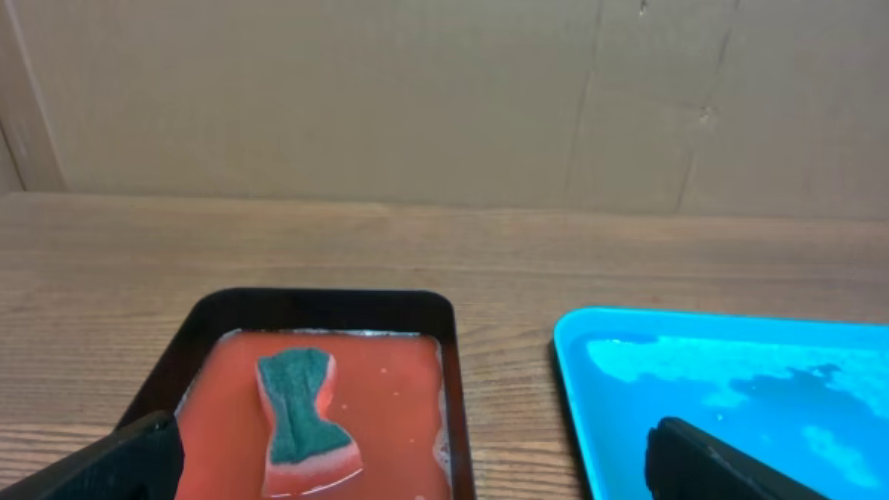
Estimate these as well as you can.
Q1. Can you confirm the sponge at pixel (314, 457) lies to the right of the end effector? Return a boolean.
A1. False

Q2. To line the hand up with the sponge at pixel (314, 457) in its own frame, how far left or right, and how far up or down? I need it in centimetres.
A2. It's 5.3cm to the left and 12.6cm down in the gripper's frame.

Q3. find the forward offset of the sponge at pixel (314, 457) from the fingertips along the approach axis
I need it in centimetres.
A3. Still 11.1cm.

